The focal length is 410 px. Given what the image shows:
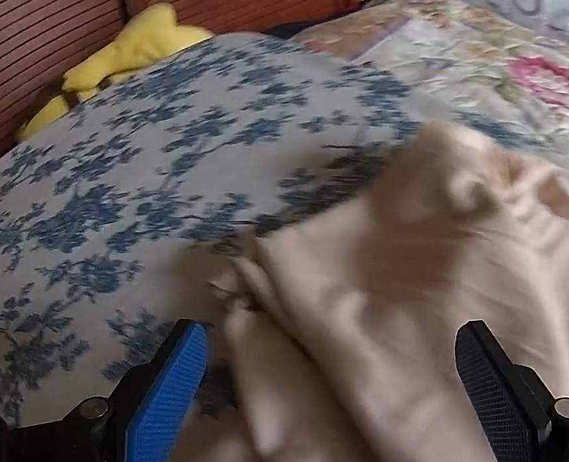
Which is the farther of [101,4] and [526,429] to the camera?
[101,4]

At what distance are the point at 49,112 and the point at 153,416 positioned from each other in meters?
0.557

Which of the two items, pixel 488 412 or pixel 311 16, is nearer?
pixel 488 412

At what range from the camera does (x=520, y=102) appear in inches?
29.94

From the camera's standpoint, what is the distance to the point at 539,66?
87.9 cm

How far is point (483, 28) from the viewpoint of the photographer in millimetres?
1020

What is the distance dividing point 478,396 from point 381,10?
1.210m

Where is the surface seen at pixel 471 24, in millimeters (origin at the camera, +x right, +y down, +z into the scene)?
(548, -624, 1029)

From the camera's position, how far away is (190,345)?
4.14 inches

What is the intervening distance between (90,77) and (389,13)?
0.871m

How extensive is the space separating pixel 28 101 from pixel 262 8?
59.7 centimetres

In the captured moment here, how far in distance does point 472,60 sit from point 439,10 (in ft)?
0.939

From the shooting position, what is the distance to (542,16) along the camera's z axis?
1.356m

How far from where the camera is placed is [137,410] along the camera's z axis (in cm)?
7.5

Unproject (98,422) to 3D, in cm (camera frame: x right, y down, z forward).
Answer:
(-3.8, 3.8, 6.9)

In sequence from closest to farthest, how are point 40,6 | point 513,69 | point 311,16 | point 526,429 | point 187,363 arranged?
point 526,429, point 187,363, point 40,6, point 513,69, point 311,16

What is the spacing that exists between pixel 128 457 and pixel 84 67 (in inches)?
23.40

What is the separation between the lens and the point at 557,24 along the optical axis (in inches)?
52.45

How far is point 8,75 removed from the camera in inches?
22.68

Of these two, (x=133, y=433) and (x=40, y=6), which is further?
(x=40, y=6)

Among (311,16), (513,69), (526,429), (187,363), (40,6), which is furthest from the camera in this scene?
(311,16)

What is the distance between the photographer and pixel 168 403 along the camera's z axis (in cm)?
8.8

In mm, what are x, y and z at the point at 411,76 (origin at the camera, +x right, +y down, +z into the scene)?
(278, -347, 841)
